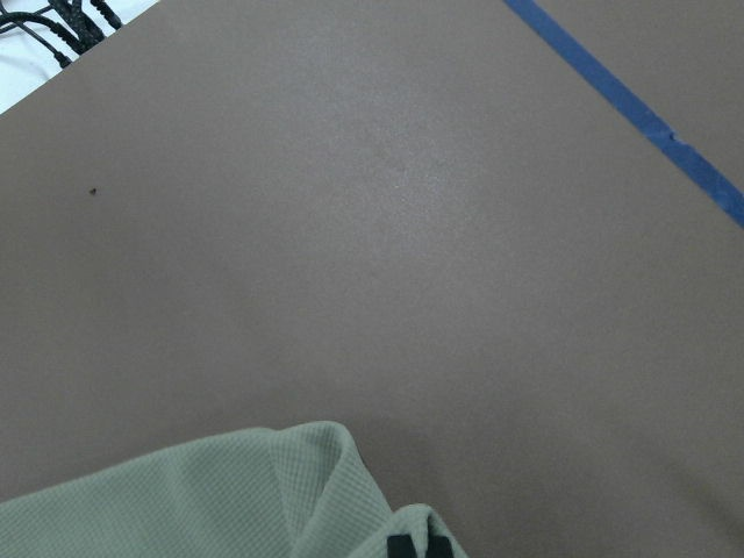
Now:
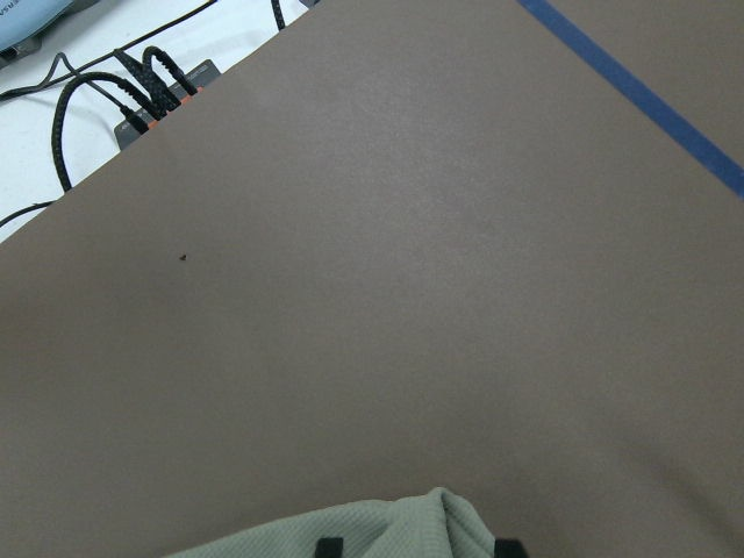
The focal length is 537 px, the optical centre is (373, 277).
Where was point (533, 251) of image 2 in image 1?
[442, 186]
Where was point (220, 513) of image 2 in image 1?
[111, 445]
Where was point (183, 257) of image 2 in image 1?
[93, 191]
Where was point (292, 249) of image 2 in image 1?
[203, 183]
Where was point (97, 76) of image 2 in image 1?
[26, 17]
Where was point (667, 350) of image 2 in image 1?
[567, 283]
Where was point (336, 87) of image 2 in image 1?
[258, 23]
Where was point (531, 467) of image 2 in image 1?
[425, 398]
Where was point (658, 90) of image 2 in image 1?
[576, 28]
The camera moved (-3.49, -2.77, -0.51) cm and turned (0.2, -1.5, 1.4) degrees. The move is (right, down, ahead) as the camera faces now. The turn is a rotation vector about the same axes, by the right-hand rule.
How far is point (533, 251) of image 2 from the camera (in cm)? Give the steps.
Match in image 1: (442, 186)
Lens distortion: small
With the camera's turn undone = (442, 186) rotated by (-0.2, 1.5, -1.4) degrees = (454, 186)
Shift in x = 454 − 533 = -79 px
Pixels from centre = 454 − 373 = 81 px
Depth = (focal length × move right − pixels from centre × move ahead) / shift = (537 × (-3.49) − 81 × (-0.51)) / (-79) = (-1874.13 − (-41.31)) / (-79) = -1832.82 / (-79) = 23.2 cm
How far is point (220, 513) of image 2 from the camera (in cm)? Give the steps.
Match in image 1: (111, 445)
Lens distortion: small
With the camera's turn undone = (111, 445) rotated by (-0.2, 1.5, -1.4) degrees = (132, 451)
Shift in x = 132 − 220 = -88 px
Pixels from centre = 132 − 373 = -241 px
Depth = (focal length × move right − pixels from centre × move ahead) / shift = (537 × (-3.49) − (-241) × (-0.51)) / (-88) = (-1874.13 − 122.91) / (-88) = -1997.04 / (-88) = 22.7 cm
